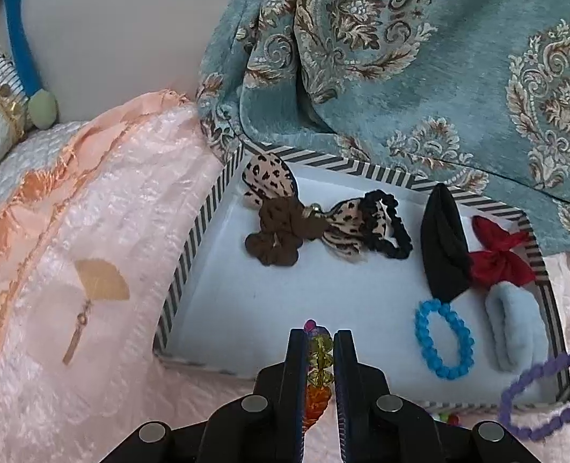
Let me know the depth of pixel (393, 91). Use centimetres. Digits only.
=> 35.3
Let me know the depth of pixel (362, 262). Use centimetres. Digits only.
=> 28.5
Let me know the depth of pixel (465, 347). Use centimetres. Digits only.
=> 23.0
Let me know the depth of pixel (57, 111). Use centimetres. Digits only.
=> 50.7
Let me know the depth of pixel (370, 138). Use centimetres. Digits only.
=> 37.9
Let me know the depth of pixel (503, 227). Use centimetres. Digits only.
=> 32.9
